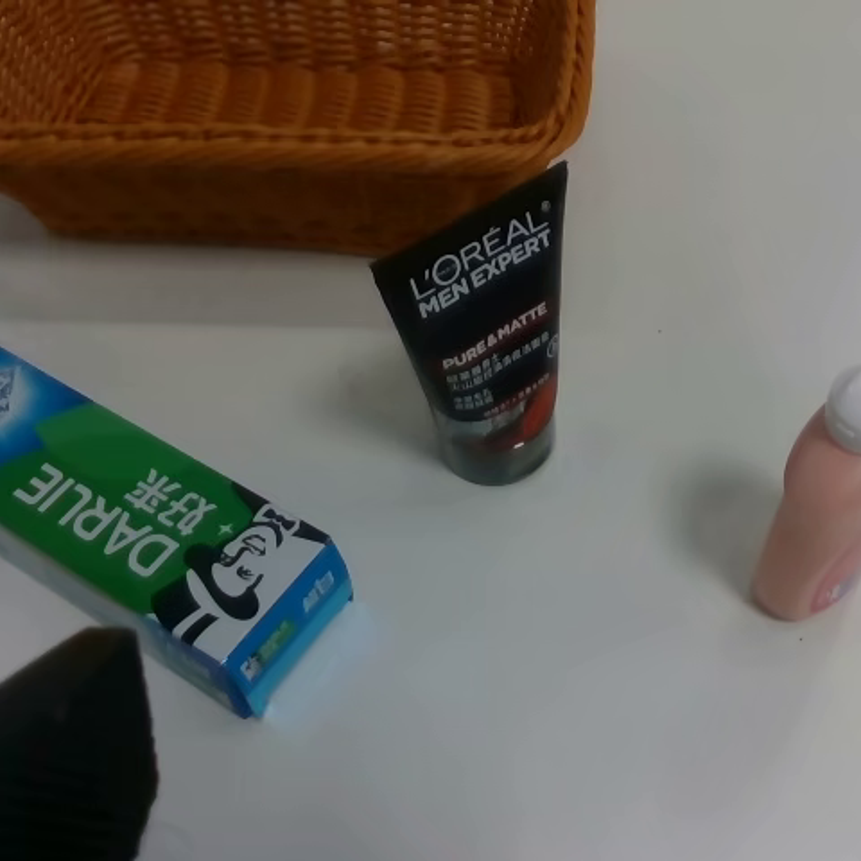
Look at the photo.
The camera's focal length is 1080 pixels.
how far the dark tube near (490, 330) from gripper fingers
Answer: I'd put it at 27.3 cm.
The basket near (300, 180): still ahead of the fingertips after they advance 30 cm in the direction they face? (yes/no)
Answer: yes
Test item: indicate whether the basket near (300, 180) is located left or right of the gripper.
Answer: Left.
